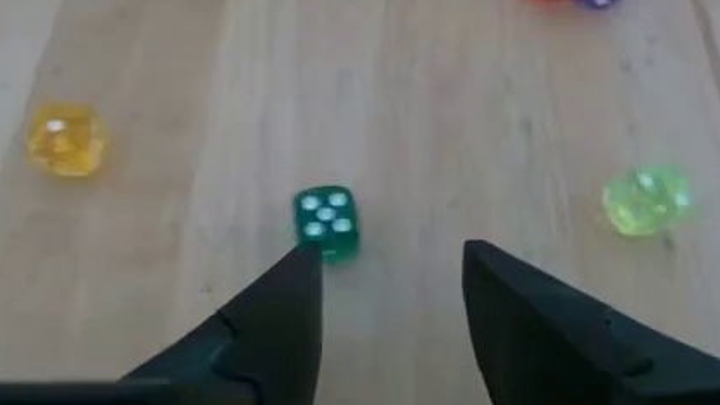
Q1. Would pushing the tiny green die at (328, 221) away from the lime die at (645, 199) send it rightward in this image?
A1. No

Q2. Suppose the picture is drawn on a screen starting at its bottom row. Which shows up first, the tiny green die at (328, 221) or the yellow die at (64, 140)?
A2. The tiny green die

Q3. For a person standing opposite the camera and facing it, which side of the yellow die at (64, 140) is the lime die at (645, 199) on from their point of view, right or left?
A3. Left

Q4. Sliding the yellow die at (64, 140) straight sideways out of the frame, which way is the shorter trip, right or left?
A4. Left

